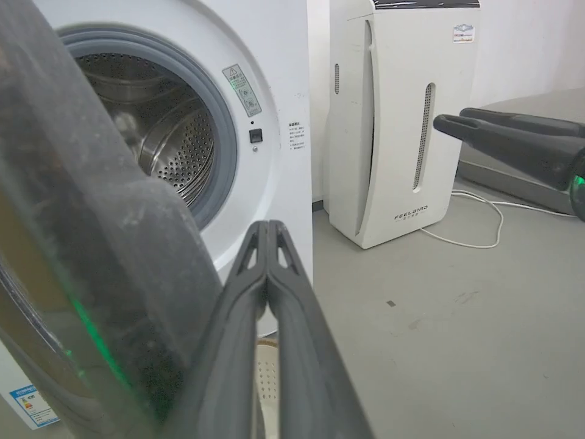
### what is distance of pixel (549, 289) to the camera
About 31.5 in

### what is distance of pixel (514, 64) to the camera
About 52.8 in

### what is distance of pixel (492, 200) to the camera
About 48.2 in

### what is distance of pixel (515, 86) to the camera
About 55.6 in

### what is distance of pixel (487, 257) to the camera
About 36.6 in

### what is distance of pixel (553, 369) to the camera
About 24.2 in

